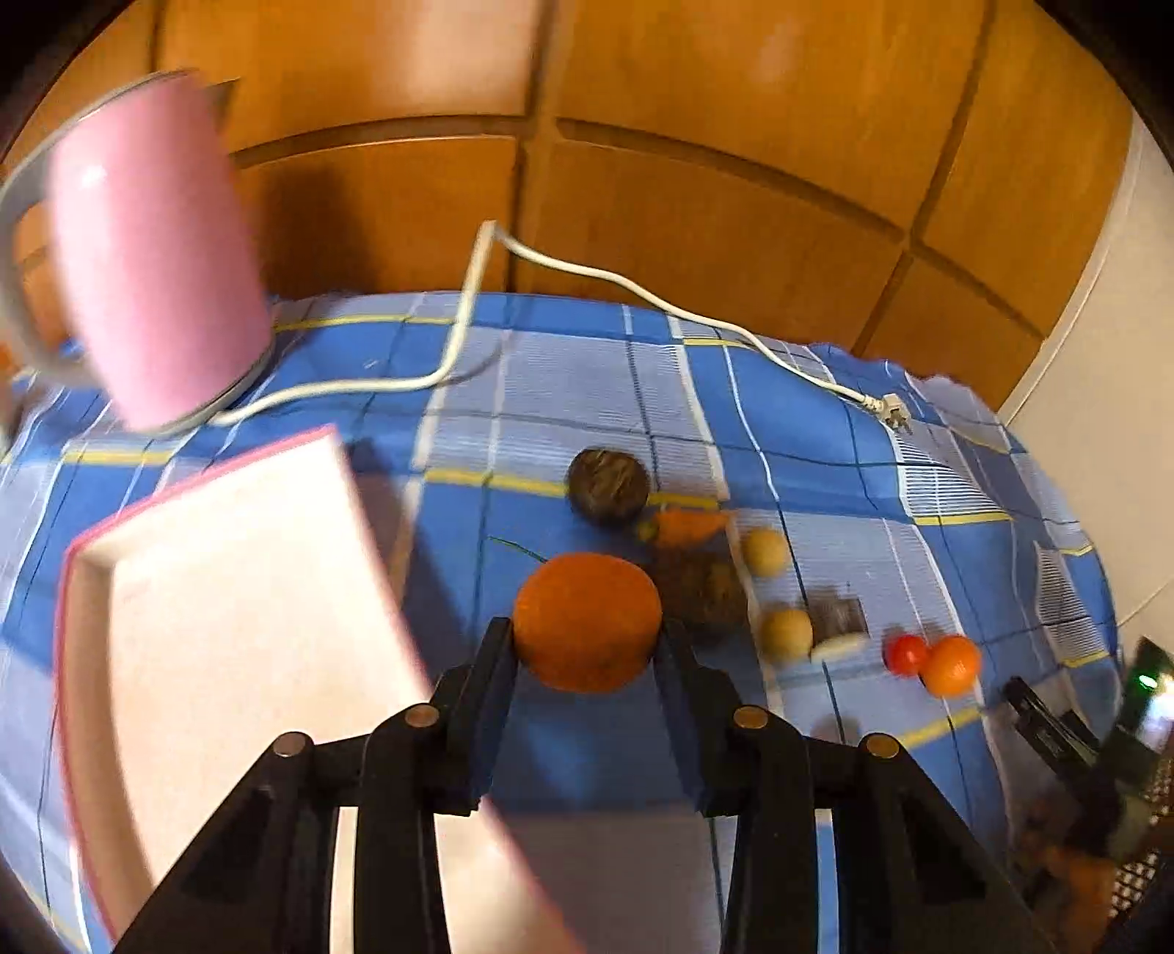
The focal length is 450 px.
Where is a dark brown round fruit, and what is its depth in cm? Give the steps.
Location: (607, 486)
Edge pixels: (565, 481), (649, 496)
Size in the image = sqrt((649 - 565)^2 + (496 - 481)^2) = 85 px
Actual size: about 4.3 cm
Depth = focal length * actual size / size in the image = 450 * 4.3 / 85 = 22.8 cm
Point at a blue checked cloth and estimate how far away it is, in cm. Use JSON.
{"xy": [558, 353], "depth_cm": 31.3}
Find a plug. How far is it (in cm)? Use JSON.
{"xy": [897, 412], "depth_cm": 33.6}
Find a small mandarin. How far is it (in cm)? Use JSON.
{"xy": [952, 665], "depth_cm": 17.7}
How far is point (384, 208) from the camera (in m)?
0.293
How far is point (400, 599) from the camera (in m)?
0.185
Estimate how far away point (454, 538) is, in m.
0.208
